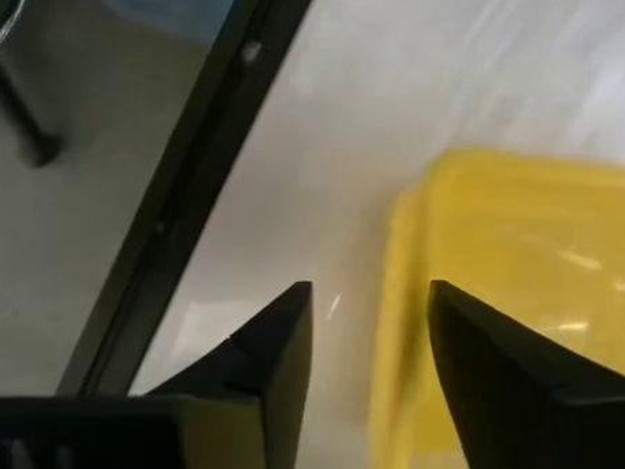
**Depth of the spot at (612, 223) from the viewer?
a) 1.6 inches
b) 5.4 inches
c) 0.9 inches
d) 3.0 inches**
b

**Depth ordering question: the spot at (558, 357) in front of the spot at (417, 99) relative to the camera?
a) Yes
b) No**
a

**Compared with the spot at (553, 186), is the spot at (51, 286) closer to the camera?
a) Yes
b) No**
b

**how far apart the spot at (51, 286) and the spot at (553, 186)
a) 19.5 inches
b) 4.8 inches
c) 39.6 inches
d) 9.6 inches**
a

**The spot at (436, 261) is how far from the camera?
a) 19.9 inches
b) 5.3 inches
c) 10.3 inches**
b

